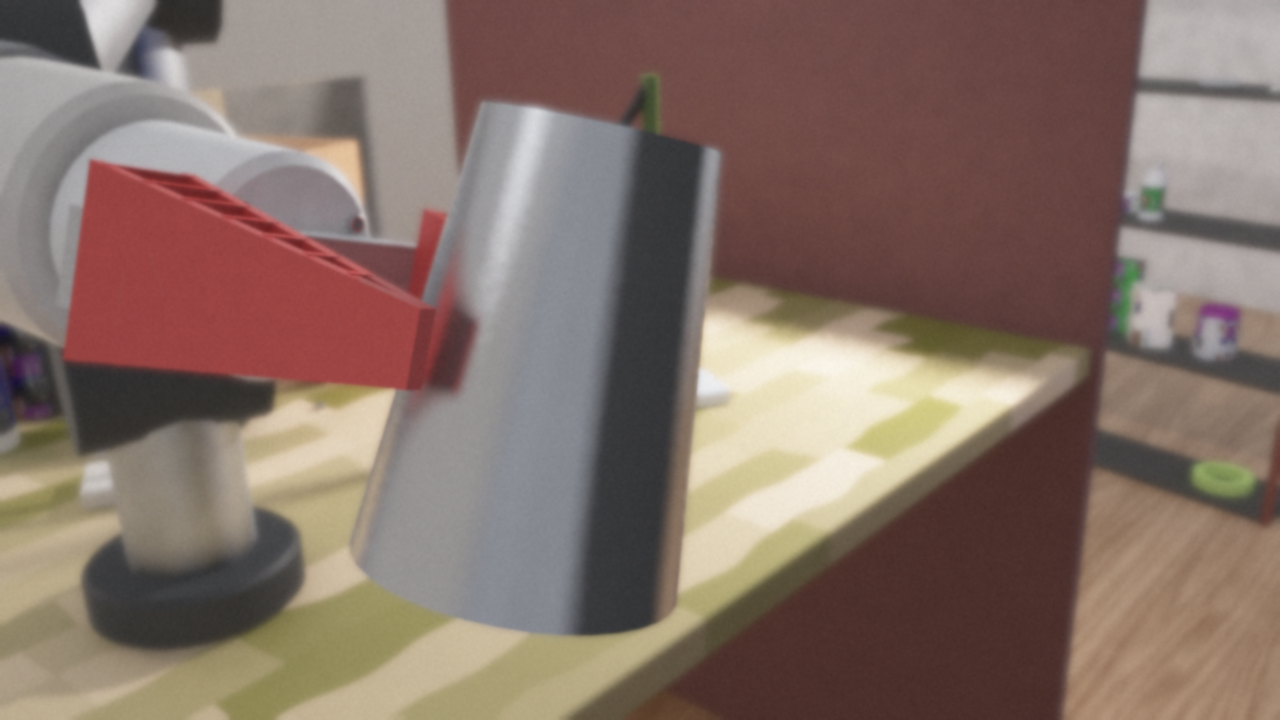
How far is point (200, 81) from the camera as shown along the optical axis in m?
3.977

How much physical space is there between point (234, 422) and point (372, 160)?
1.290m

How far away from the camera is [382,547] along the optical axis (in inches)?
8.01

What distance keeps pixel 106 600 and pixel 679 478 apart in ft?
1.924

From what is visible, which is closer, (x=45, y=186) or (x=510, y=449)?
(x=510, y=449)

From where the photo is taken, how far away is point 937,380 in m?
1.096

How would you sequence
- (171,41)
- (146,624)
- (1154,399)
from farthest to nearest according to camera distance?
1. (1154,399)
2. (146,624)
3. (171,41)

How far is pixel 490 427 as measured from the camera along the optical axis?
19.4cm

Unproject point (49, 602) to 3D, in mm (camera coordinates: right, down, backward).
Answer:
(-390, 160, -742)

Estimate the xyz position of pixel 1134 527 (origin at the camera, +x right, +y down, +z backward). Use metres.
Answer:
(0.984, 0.333, -2.234)

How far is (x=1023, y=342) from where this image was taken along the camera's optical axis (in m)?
1.199

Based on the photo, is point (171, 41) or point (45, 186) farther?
point (171, 41)

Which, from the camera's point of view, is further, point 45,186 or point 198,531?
point 198,531

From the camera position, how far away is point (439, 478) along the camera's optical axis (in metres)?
0.197

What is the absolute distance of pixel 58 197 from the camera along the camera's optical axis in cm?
26.5

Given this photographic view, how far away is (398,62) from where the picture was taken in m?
4.414

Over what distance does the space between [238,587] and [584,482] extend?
561 mm

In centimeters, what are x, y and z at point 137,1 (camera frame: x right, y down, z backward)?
(-23.6, -16.9, -52.8)

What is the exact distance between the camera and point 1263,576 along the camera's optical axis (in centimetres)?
204.6

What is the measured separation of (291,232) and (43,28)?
18.9 centimetres

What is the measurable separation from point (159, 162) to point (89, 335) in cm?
5.9

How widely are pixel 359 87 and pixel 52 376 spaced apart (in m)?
0.956

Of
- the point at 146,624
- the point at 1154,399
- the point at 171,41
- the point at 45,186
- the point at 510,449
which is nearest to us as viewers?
the point at 510,449
